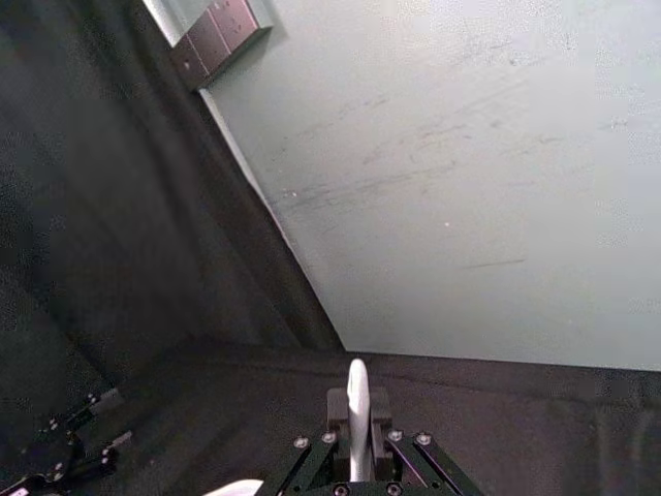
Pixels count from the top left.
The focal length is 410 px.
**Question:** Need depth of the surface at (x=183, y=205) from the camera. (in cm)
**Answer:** 91.9

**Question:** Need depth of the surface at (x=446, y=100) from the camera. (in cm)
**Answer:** 61.6

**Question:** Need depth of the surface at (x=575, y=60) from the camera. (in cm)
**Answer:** 50.3

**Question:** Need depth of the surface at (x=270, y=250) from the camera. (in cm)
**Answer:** 96.5

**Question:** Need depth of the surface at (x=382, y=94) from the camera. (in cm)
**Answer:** 66.9

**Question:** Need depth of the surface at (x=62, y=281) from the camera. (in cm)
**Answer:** 81.6

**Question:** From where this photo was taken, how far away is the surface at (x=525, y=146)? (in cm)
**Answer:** 58.6

